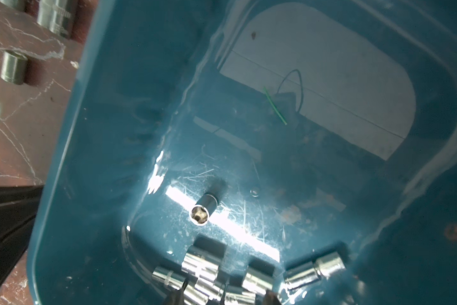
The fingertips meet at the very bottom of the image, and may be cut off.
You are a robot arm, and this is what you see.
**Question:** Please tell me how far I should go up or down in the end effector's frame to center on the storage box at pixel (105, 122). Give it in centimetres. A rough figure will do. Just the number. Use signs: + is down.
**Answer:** -7

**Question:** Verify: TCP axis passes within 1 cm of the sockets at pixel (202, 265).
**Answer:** no

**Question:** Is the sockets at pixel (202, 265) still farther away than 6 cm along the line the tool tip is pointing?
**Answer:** no

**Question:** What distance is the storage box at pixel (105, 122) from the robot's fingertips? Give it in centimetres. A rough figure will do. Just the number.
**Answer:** 9

